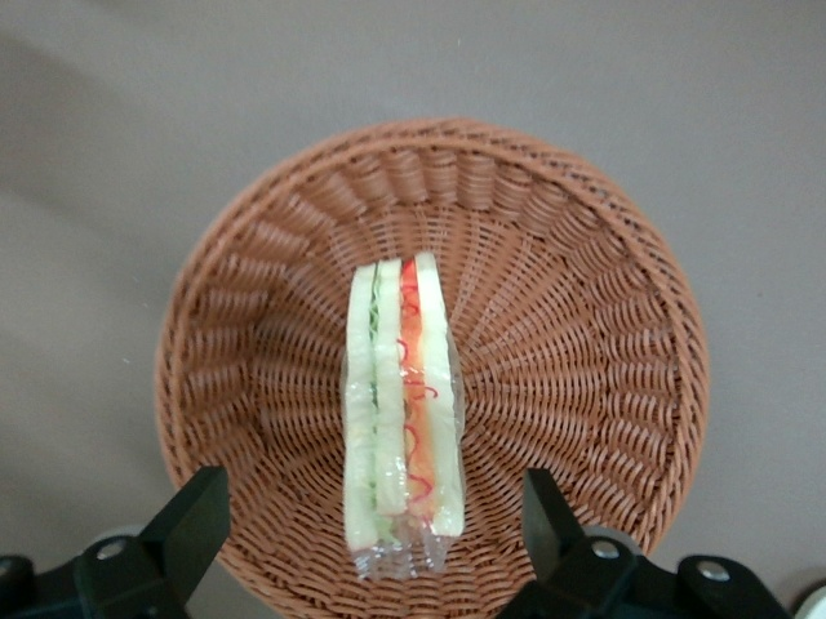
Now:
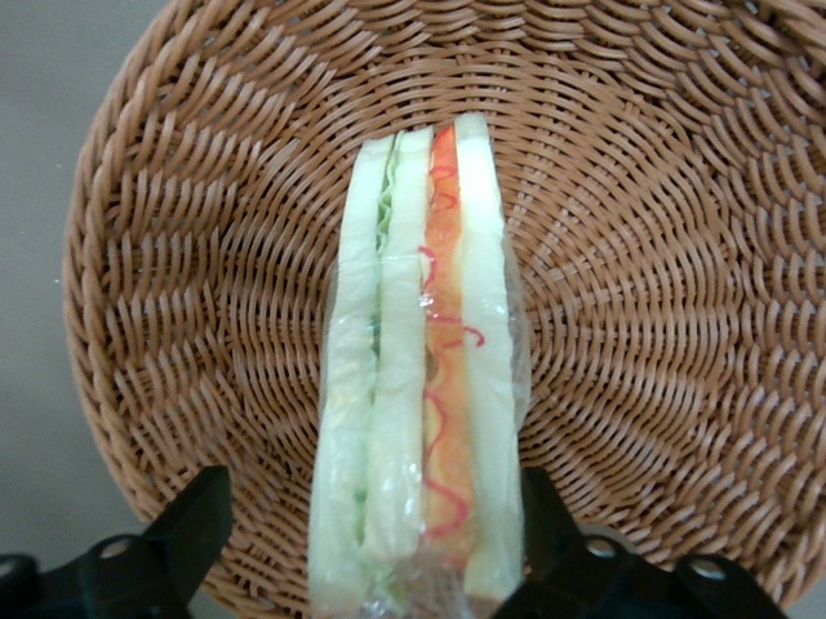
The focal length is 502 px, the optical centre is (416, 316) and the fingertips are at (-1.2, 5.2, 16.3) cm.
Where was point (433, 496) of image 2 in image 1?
[412, 481]
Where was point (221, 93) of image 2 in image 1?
[265, 240]
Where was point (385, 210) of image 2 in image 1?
[374, 316]
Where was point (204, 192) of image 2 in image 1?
[248, 300]
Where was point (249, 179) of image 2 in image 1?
[276, 290]
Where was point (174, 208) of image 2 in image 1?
[230, 312]
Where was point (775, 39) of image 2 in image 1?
[594, 218]
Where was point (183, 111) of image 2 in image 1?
[242, 253]
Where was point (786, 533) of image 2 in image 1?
[637, 514]
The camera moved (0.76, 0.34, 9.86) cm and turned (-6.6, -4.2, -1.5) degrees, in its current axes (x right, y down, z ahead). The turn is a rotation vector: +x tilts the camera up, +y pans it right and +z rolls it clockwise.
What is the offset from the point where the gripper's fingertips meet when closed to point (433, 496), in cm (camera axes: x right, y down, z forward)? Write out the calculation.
In image 1: (412, 481)
Lens distortion: small
Without the rotation = (412, 481) rotated by (6.6, 4.2, 1.5) degrees = (445, 420)
Parallax in y = 420 - 496 = -76 px
Pixels from centre = 420 - 316 = 104 px
Depth = (focal length * move down - pixels from centre * move ahead) / parallax = (502 * 0.34 - 104 * 9.86) / (-76) = (170.68 - 1025.44) / (-76) = -854.76 / (-76) = 11.2 cm
Right of the camera = (x - centre x) * depth / focal length = (433 - 416) * 11.2 / 502 = 0.4 cm
Down from the camera = (y - centre y) * depth / focal length = (496 - 316) * 11.2 / 502 = 4.0 cm
Offset = (right, down, depth) - fingertips = (0.4, 4.0, 11.2) - (-1.2, 5.2, 16.3) = (1.6, -1.2, -5.1) cm
Would the fingertips close on that exact spot? no
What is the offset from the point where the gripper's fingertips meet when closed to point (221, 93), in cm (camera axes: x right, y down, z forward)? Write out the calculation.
In image 1: (265, 240)
Lens distortion: small
Without the rotation = (265, 240) rotated by (6.6, 4.2, 1.5) degrees = (304, 178)
Parallax in y = 178 - 93 = 85 px
Pixels from centre = 178 - 316 = -138 px
Depth = (focal length * move down - pixels from centre * move ahead) / parallax = (502 * 0.34 - (-138) * 9.86) / 85 = (170.68 - (-1360.68)) / 85 = 1531.36 / 85 = 18.0 cm
Right of the camera = (x - centre x) * depth / focal length = (221 - 416) * 18.0 / 502 = -7.0 cm
Down from the camera = (y - centre y) * depth / focal length = (93 - 316) * 18.0 / 502 = -8.0 cm
Offset = (right, down, depth) - fingertips = (-7.0, -8.0, 18.0) - (-1.2, 5.2, 16.3) = (-5.8, -13.2, 1.7) cm
Would the fingertips close on that exact spot? no
